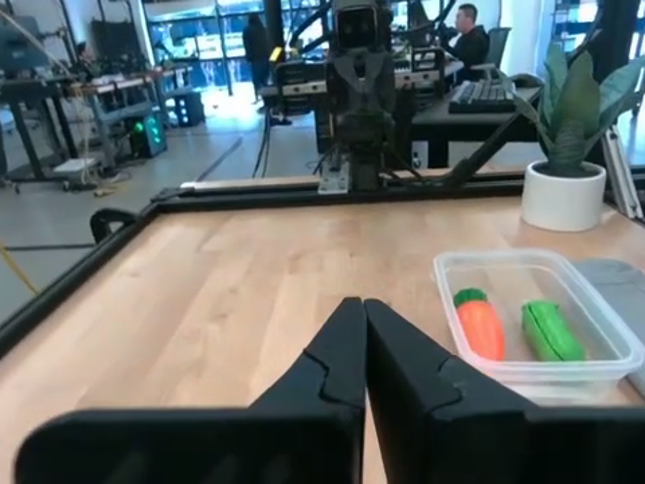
Query: Can you estimate how far the surface at [324, 249] is from the carrot seen at [480, 324]? In centimeters, please.
Result: ~27.7 centimeters.
Query: Can you estimate how far the surface at [40, 50] is from the surface at [231, 348]? In centimeters, please.
Result: ~432.5 centimeters.
Query: Can you estimate how far the surface at [454, 180] is from the surface at [32, 186]? In centimeters, please.
Result: ~470.0 centimeters.
Query: Can you estimate how far the surface at [464, 354] is from the surface at [75, 157]? In centimeters, please.
Result: ~499.5 centimeters.
Query: How far into the scene is the carrot seen at [480, 324], counting from the camera? In centimeters, please.
Result: ~34.3 centimeters.
